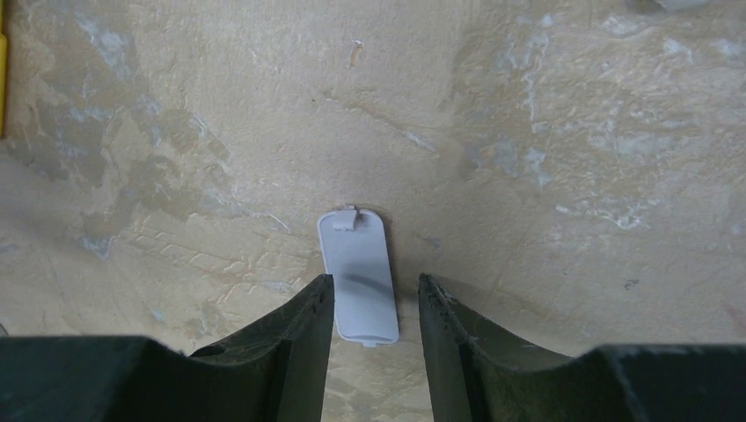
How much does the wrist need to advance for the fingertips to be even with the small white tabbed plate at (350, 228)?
0.017 m
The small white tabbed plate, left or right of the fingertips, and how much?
left by 0.010 m
